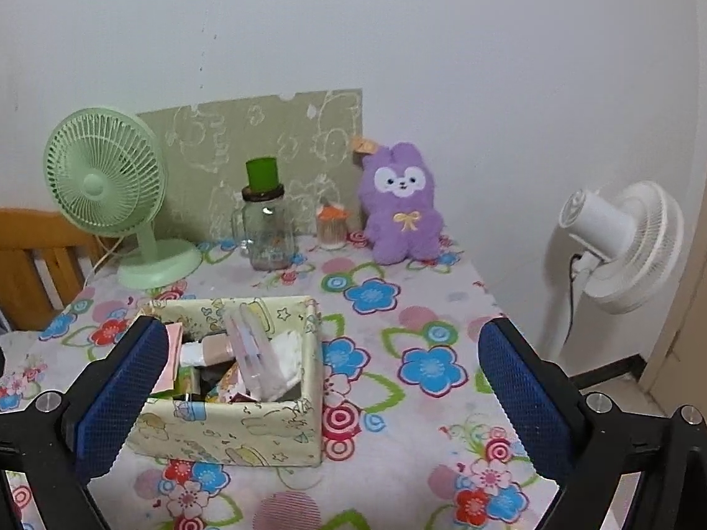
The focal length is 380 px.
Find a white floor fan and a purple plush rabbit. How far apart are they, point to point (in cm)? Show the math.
White floor fan: pixel (630, 236), depth ≈ 57.5 cm
Purple plush rabbit: pixel (396, 186), depth ≈ 64.8 cm
Offset across the image ≈ 49.2 cm
Depth offset = 64.8 - 57.5 = 7.3 cm
Total distance = √(offset across the image² + depth offset²) = √(49.2² + 7.3²) = 49.7 cm
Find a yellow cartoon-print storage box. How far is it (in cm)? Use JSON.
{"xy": [171, 429], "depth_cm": 26.9}
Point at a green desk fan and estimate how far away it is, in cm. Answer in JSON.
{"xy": [102, 160], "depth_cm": 49.0}
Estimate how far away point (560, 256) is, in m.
0.820
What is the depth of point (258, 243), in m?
0.636
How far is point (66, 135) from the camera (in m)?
0.477
